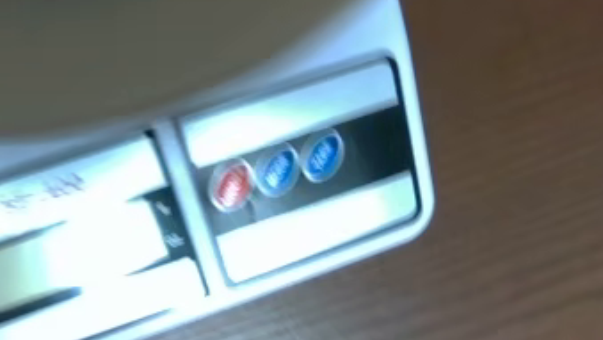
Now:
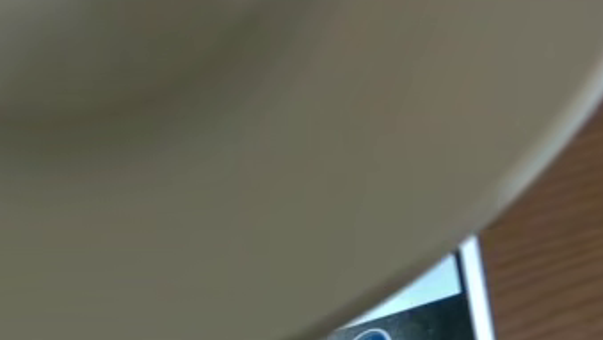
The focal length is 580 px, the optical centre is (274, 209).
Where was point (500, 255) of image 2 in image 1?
[435, 76]
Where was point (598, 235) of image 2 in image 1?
[518, 58]
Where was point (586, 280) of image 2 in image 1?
[505, 96]
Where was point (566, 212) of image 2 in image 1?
[492, 38]
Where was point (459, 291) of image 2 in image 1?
[397, 100]
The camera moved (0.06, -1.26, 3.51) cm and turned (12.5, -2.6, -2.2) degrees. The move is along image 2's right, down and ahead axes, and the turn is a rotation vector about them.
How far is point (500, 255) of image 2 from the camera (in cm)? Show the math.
Match in image 1: (435, 76)
Lens distortion: small
Corrected for the turn = (435, 76) rotated by (-12.5, 2.6, 2.2) degrees = (462, 211)
Disparity in y = 211 - 255 = -44 px
Pixels from centre = 211 - 209 = 2 px
Depth = (focal length × move down - pixels from centre × move ahead) / disparity = (580 × (-1.26) - 2 × 3.51) / (-44) = (-730.8 - 7.02) / (-44) = -737.82 / (-44) = 16.8 cm
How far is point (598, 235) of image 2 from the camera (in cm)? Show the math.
Match in image 1: (518, 58)
Lens distortion: small
Corrected for the turn = (518, 58) rotated by (-12.5, 2.6, 2.2) degrees = (545, 196)
Disparity in x = 545 - 598 = -53 px
Pixels from centre = 545 - 274 = 271 px
Depth = (focal length × move right - pixels from centre × move ahead) / disparity = (580 × 0.06 - 271 × 3.51) / (-53) = (34.8 - 951.21) / (-53) = -916.41 / (-53) = 17.3 cm
